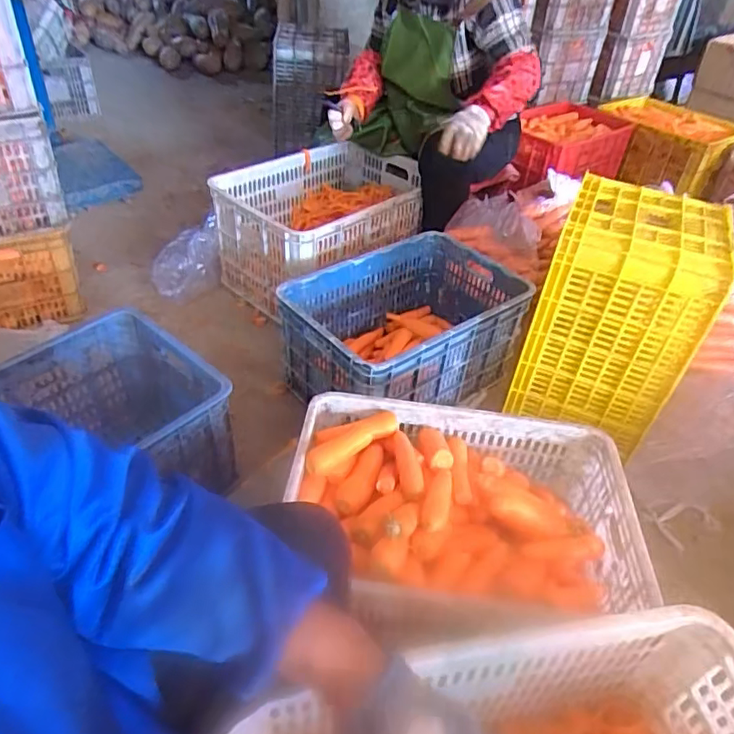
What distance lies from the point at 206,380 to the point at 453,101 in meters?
1.162

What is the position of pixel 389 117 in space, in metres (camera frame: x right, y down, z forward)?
(0.075, -0.821, 1.835)

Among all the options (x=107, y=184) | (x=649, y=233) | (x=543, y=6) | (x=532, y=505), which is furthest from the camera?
(x=543, y=6)

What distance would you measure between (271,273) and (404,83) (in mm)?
825

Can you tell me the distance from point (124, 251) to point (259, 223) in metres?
0.690

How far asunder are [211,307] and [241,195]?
35.1 cm

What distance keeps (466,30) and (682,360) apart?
113.0 cm

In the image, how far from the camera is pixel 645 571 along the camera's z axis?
2.571ft

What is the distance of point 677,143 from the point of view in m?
2.368

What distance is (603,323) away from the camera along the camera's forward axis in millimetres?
1099

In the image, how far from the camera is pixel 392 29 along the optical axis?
5.779 ft

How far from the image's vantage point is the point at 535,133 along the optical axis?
7.407ft

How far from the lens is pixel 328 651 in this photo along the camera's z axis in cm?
36.9

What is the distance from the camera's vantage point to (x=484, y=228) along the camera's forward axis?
1.682 meters

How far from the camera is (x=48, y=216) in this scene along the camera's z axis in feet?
4.733

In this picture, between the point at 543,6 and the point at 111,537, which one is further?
the point at 543,6

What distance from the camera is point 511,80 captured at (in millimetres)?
1503

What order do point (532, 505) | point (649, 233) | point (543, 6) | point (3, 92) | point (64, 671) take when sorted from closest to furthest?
point (64, 671)
point (532, 505)
point (649, 233)
point (3, 92)
point (543, 6)

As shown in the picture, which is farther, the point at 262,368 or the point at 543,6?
the point at 543,6

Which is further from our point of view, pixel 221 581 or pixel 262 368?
pixel 262 368

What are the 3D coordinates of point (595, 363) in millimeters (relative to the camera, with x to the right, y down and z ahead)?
(473, -7, 1157)

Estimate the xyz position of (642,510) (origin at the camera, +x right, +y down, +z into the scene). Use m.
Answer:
(0.592, 0.309, 1.197)

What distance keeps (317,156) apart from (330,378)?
39.22 inches
